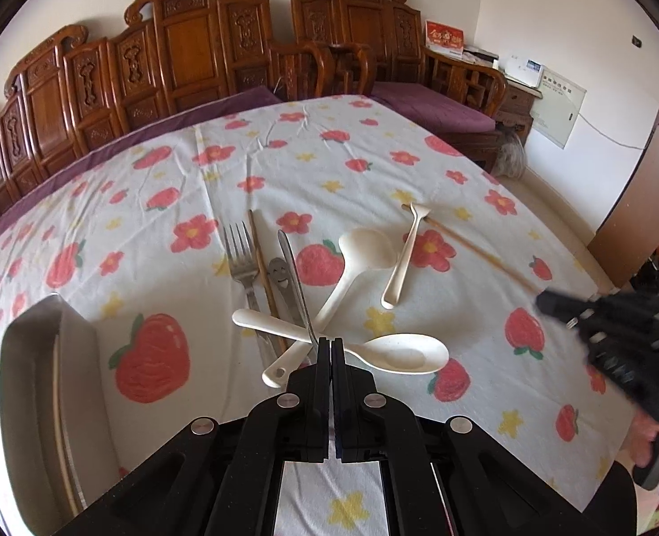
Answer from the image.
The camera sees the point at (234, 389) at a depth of 17.1 cm.
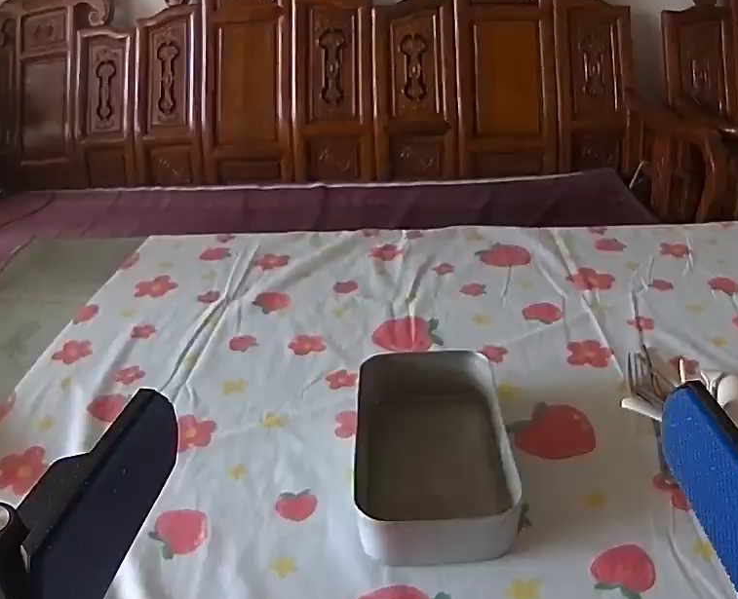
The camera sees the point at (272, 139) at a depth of 158.8 cm.
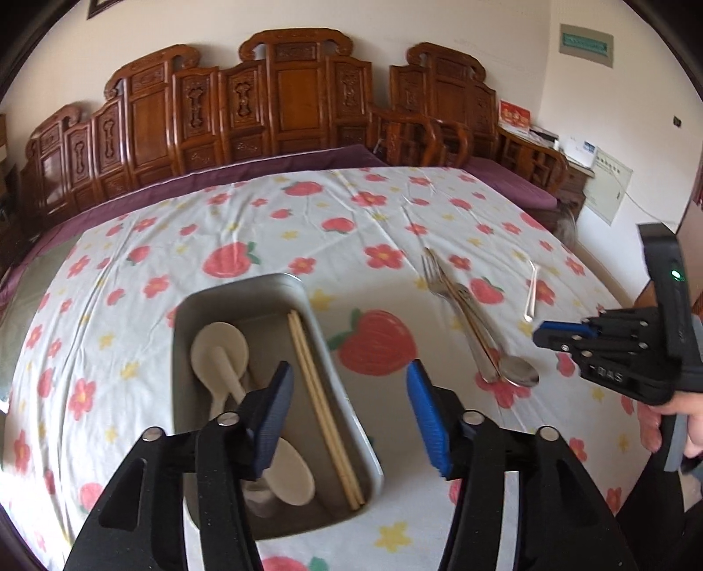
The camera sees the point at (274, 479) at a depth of 15.3 cm.
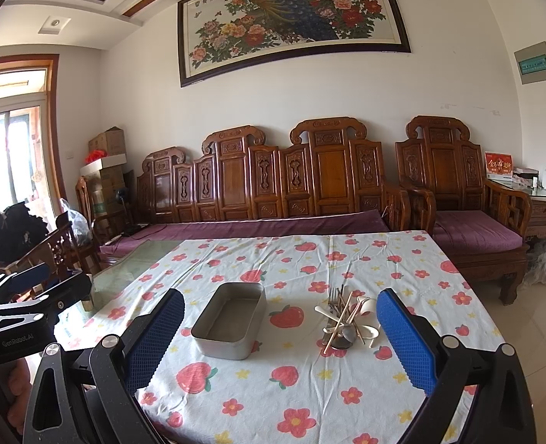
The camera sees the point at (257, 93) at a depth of 156.4 cm.
